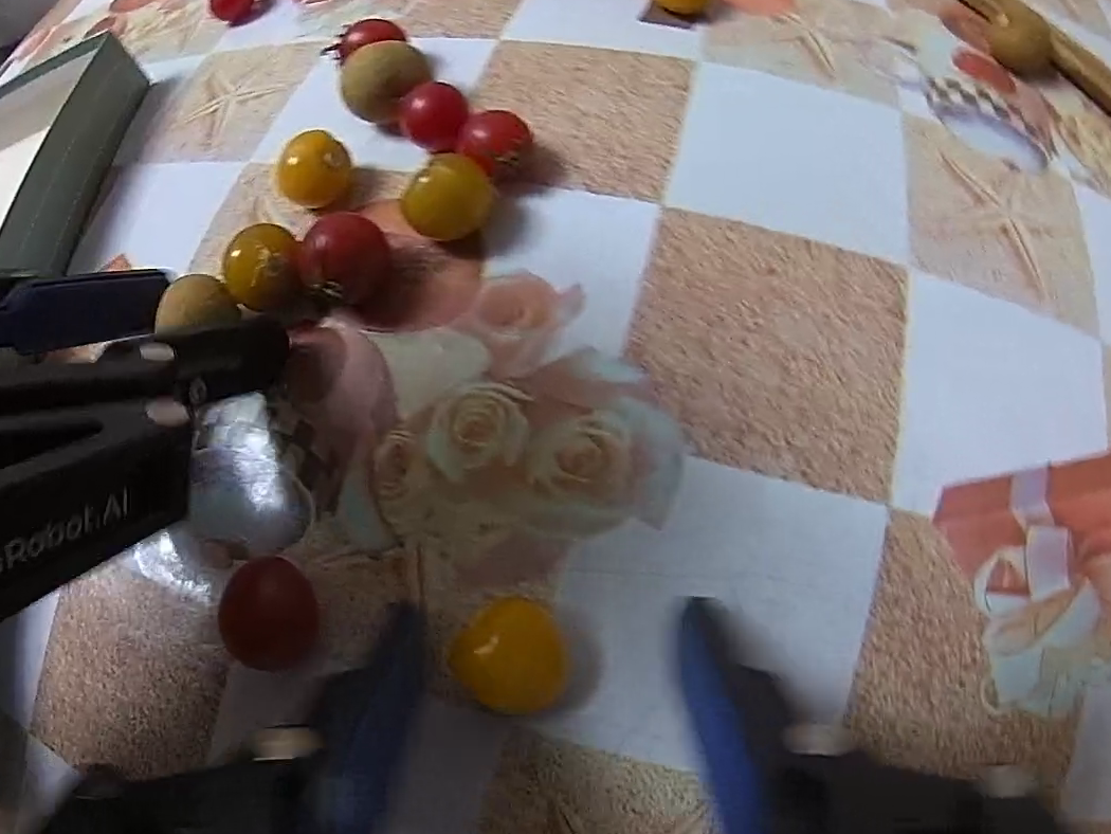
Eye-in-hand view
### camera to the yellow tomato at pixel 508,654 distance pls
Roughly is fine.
The yellow tomato at pixel 508,654 lies at roughly 11 cm from the camera.

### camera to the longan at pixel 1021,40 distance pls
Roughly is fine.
The longan at pixel 1021,40 lies at roughly 15 cm from the camera.

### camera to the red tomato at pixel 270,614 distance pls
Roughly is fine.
The red tomato at pixel 270,614 lies at roughly 12 cm from the camera.

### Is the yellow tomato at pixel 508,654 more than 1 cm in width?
yes

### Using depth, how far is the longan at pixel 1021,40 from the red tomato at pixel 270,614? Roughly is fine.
The vector from the longan at pixel 1021,40 to the red tomato at pixel 270,614 has a length of 29 cm.

